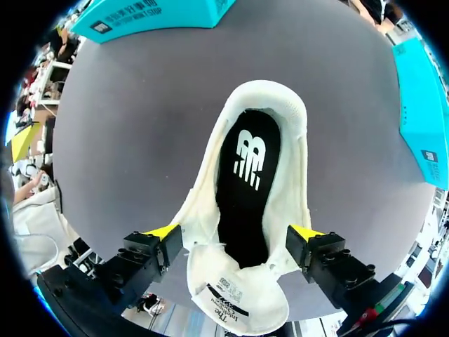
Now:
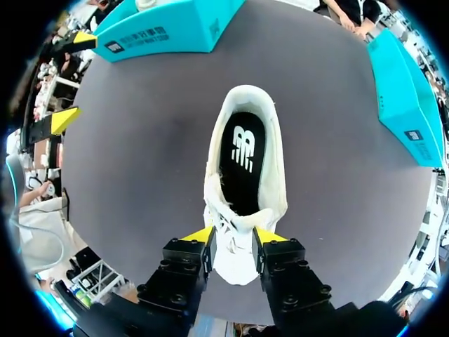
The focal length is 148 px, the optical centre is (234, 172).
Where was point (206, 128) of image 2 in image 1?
[204, 121]
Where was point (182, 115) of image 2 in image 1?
[176, 105]
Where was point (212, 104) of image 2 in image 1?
[213, 93]
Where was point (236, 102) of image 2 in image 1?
[244, 103]
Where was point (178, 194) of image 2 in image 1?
[172, 196]
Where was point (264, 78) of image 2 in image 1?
[278, 65]
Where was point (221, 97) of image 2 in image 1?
[224, 85]
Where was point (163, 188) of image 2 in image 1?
[156, 188]
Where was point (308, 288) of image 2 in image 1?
on the gripper
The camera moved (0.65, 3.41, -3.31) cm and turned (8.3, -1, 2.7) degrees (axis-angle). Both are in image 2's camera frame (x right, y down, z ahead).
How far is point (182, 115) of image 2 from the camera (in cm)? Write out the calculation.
Same point in image 1: (176, 105)
Lens distortion: too large to triangulate
Depth ≈ 23.6 cm
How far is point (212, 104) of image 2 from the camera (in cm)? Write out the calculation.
Same point in image 1: (213, 93)
Lens distortion: too large to triangulate
Depth ≈ 23.1 cm
